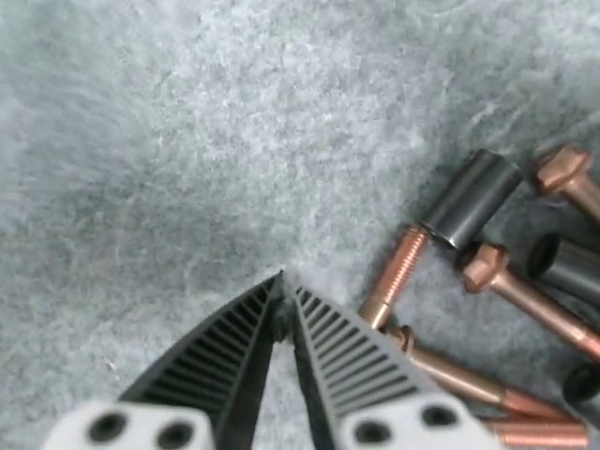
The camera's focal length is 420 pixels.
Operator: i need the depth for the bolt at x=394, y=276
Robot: It's 14.9 cm away.
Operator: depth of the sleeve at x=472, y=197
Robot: Approximately 14.1 cm.
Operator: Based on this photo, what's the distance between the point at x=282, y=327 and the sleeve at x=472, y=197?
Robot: About 7.6 cm, straight-line.
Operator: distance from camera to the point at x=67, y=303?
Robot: The camera is 16.9 cm from the point at x=67, y=303.
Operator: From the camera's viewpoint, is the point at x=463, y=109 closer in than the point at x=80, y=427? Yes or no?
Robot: no
